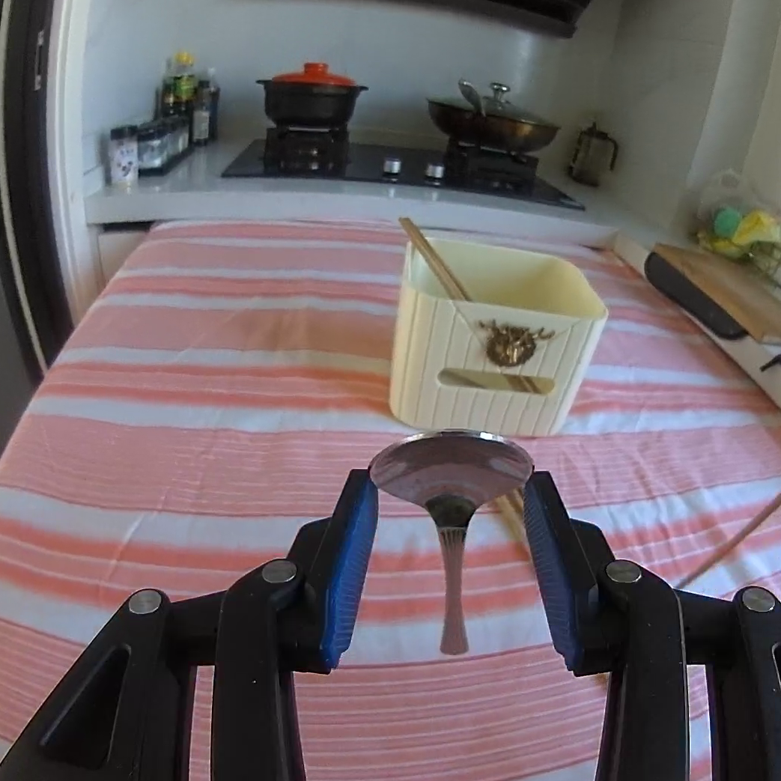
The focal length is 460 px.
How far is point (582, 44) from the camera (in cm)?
112.3
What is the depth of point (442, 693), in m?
0.213
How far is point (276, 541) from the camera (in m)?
0.274
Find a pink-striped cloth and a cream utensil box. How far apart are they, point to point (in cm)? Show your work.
Pink-striped cloth: at (204, 415), depth ≈ 34.5 cm
Cream utensil box: at (499, 362), depth ≈ 35.2 cm
Gap in the image plane ≈ 24.5 cm
Depth gap = 35.2 - 34.5 = 0.7 cm
Distance = sqrt(gap in the image plane^2 + depth gap^2) = sqrt(24.5^2 + 0.7^2) = 24.5 cm
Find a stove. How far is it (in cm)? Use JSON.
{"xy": [291, 152], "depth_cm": 85.4}
